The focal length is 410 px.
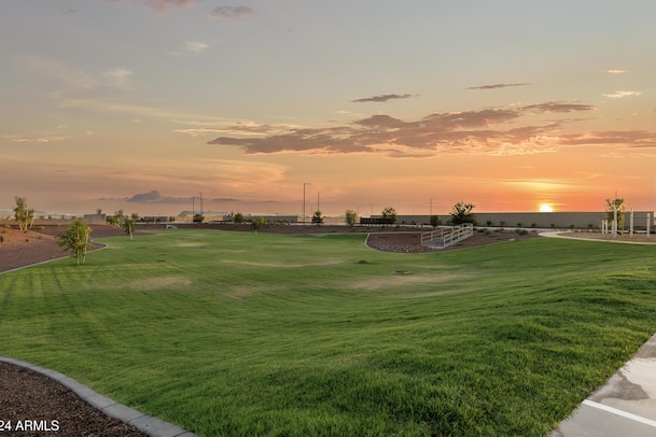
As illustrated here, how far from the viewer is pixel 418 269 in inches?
1166

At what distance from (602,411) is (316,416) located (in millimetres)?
3426

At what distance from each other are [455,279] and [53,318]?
19288 millimetres

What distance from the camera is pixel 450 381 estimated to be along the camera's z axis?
215 inches

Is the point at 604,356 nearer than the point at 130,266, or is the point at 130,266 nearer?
the point at 604,356

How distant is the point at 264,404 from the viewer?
221 inches

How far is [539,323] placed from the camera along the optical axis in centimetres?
770

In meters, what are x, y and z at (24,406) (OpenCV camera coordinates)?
(-5.25, 3.26, 7.16)

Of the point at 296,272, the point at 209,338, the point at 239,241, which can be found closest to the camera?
the point at 209,338

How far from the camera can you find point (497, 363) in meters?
6.00

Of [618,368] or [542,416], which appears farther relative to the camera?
[618,368]

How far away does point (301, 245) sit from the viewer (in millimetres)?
51591

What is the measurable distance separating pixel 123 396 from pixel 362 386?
4.44 metres

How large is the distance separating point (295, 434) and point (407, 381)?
5.54 feet

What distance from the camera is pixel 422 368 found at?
597cm

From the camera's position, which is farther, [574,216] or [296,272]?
[574,216]

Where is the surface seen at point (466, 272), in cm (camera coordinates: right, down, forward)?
(870, 343, 2603)

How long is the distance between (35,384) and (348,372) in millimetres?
6818

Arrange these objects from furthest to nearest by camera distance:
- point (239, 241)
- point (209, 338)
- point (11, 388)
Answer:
1. point (239, 241)
2. point (209, 338)
3. point (11, 388)

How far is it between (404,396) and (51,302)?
19256mm

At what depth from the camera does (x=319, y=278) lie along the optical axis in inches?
985

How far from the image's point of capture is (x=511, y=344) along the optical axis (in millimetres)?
6663

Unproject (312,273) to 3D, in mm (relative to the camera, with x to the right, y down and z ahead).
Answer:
(-976, 3592, 26695)
